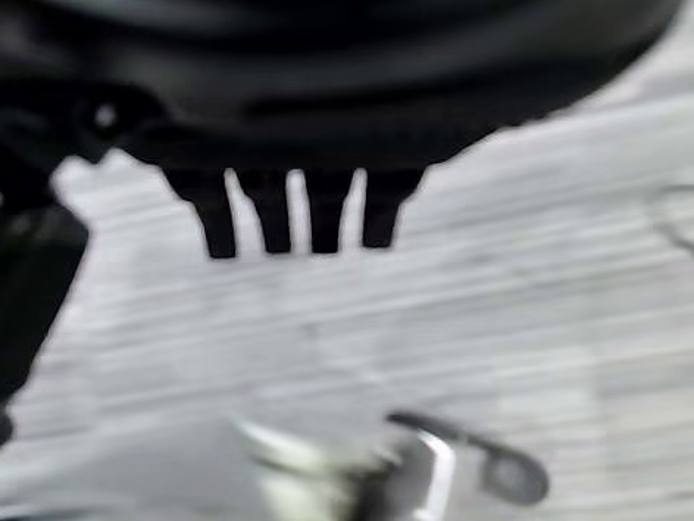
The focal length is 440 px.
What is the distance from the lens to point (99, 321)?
63.9 cm

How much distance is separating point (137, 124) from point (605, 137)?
0.646 meters

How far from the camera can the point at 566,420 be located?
53.8 centimetres

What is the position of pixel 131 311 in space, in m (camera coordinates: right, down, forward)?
(-0.317, 0.074, 0.633)

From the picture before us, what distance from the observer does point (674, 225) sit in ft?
1.826

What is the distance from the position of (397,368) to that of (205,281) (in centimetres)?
29.3

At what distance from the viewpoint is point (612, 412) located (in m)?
0.535

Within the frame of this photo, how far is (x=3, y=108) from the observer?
0.203 ft

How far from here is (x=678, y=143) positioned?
570 mm

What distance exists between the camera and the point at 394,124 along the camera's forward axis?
6.3 cm

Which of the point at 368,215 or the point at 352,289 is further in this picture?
the point at 352,289

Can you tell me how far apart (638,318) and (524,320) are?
12.9 centimetres

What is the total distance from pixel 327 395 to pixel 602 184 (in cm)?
43.9

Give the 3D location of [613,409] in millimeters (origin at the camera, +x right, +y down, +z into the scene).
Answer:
(308, 173, 535)

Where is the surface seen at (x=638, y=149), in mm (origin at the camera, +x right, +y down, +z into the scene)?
(366, -141, 576)

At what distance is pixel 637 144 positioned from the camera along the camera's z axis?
57.7 cm

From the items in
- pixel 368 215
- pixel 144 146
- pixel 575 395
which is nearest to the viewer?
pixel 144 146

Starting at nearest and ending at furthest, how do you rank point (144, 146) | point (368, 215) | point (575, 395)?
point (144, 146) → point (368, 215) → point (575, 395)

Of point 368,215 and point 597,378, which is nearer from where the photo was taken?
point 368,215

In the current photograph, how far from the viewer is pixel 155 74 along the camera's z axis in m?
0.050

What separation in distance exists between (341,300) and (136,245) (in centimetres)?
32.7

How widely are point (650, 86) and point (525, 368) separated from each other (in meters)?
0.396

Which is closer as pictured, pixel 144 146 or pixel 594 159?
pixel 144 146
